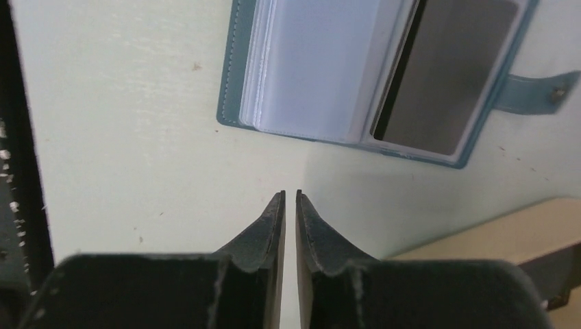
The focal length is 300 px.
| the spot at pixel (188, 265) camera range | 33 millimeters. |
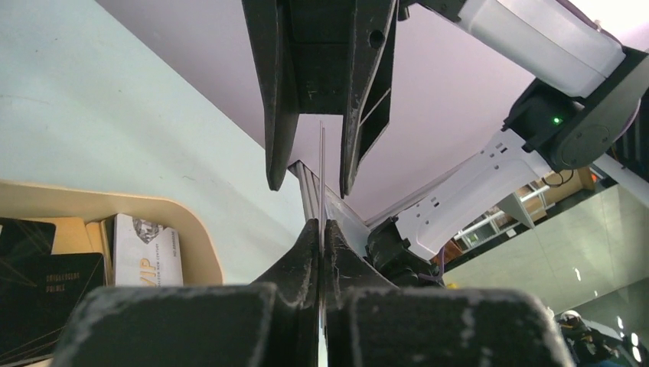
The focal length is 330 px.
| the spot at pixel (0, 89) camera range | 250 millimeters. |
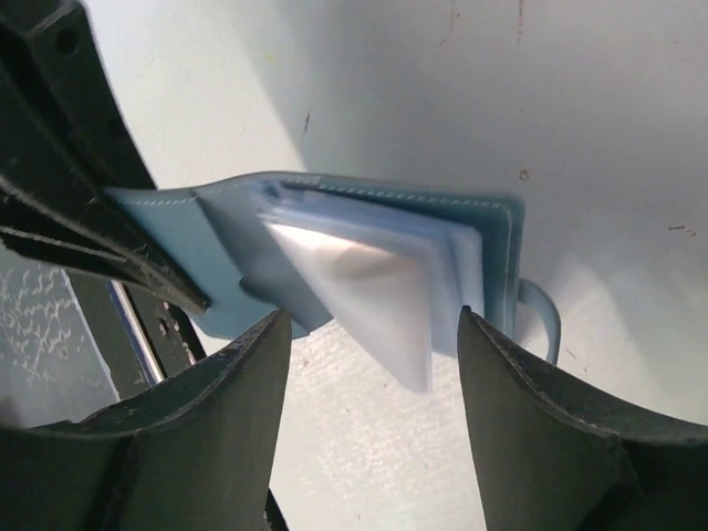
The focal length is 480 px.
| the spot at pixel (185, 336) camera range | 348 millimeters. |
